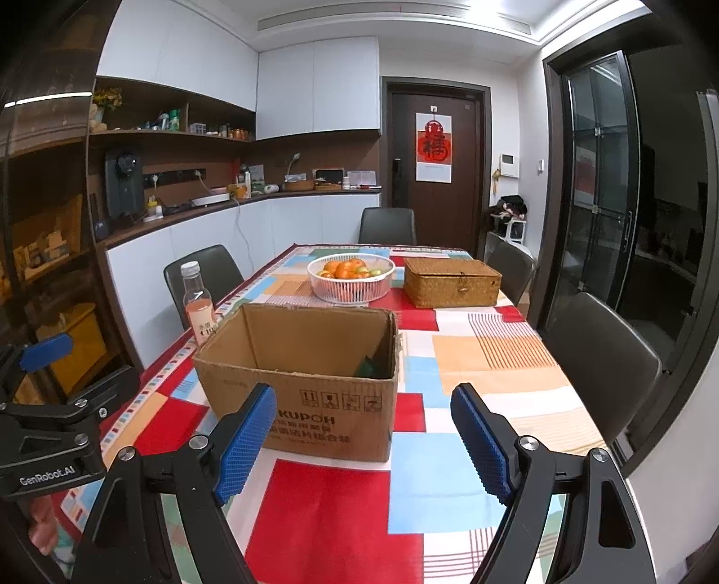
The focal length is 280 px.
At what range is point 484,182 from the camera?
2.108m

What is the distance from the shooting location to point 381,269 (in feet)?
2.801

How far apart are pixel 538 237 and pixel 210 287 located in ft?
7.036

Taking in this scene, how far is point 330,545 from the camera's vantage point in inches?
8.40

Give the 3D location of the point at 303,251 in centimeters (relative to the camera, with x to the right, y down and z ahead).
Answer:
(-28.3, -27.0, 125.7)

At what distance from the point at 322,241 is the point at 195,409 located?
6.346 feet

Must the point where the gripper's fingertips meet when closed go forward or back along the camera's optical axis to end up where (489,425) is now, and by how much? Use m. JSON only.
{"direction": "back", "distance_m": 0.043}

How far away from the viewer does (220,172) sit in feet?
6.256

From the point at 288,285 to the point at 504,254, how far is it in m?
0.805

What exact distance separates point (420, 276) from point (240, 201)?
1508 millimetres

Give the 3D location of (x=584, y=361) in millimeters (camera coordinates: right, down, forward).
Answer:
(512, 120, 485)

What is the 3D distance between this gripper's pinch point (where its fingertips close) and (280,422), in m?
0.211

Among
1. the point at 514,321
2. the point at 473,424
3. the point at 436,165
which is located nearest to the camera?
the point at 473,424

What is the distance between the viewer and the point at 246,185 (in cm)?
174.3

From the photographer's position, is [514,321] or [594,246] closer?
[514,321]

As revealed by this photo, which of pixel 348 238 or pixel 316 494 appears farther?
pixel 348 238

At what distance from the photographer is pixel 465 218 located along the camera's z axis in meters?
2.435

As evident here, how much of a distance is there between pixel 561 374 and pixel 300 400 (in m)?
0.492

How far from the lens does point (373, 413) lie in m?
0.266

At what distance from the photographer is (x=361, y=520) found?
24.4 centimetres

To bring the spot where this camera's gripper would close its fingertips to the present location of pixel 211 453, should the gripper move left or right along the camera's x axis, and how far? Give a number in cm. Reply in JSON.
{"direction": "left", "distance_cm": 5.1}

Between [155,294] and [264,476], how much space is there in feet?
3.517

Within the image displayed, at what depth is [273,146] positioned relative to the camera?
6.890 feet

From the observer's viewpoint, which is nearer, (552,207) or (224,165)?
(552,207)

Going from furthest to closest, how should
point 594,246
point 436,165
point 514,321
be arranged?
point 436,165, point 594,246, point 514,321

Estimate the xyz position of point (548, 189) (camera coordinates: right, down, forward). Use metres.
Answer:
(1.314, -0.853, 1.510)

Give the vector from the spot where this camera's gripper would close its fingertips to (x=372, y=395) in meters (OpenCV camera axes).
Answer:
(0.007, 0.044, 0.124)
